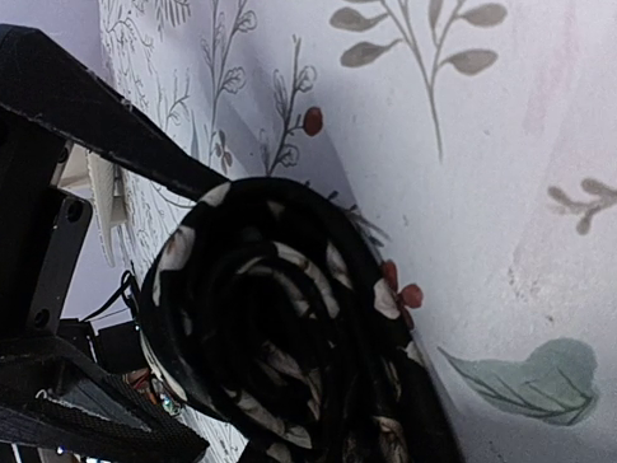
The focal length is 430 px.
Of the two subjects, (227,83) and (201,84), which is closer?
(227,83)

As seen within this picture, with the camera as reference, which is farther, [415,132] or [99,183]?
[99,183]

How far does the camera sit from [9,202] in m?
0.109

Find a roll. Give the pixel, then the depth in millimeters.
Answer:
(266,326), 83 millimeters

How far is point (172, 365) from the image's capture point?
7.5 centimetres

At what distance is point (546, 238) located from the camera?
0.155 ft

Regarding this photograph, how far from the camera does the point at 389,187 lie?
0.071m

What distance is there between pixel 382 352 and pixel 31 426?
8.4 cm

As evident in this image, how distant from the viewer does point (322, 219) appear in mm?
83

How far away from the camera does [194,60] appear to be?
0.145 meters

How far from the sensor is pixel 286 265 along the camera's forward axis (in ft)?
0.268

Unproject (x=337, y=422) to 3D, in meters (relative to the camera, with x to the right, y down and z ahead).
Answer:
(0.005, 0.035, 0.075)

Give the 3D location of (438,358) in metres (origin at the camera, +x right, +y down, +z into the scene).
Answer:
(0.022, 0.022, 0.070)

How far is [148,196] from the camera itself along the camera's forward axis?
0.300 m

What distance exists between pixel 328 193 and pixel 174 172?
34 mm

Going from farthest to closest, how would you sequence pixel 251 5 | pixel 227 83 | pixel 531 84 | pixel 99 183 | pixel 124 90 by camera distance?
pixel 99 183 > pixel 124 90 > pixel 227 83 > pixel 251 5 > pixel 531 84

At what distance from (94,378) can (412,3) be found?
0.428 ft
